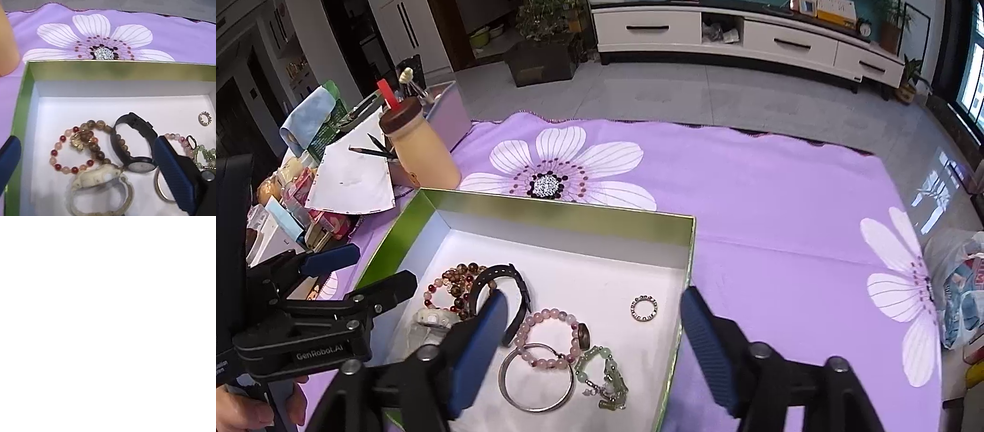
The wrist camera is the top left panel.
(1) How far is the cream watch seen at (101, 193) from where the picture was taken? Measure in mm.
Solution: 195
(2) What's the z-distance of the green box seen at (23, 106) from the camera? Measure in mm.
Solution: 172
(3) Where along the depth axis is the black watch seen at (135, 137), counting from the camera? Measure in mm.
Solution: 235
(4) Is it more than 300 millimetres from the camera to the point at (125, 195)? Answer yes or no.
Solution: No
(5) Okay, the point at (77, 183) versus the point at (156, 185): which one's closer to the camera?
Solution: point at (77, 183)
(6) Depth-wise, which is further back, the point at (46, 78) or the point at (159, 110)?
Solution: point at (159, 110)
